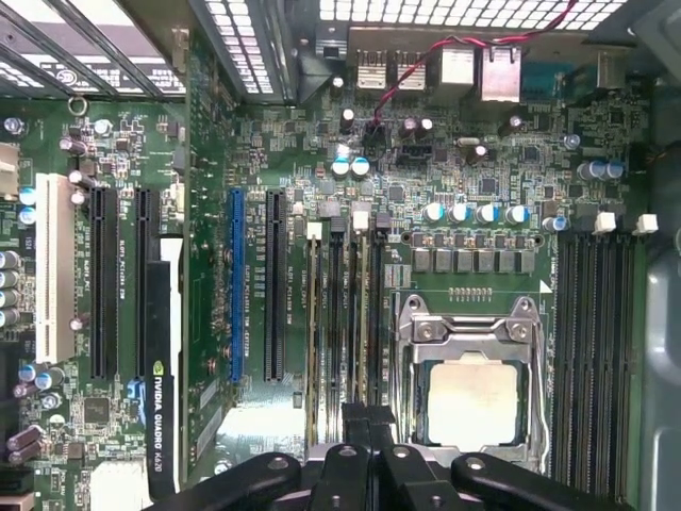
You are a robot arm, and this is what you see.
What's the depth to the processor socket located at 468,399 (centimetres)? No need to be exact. 20 centimetres
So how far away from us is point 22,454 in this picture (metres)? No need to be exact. 0.19 metres
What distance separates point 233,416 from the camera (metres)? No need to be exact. 0.21 metres
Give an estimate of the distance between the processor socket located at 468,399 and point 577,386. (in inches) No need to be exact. 2 inches
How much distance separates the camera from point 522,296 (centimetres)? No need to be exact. 21 centimetres
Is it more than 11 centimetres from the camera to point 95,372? yes
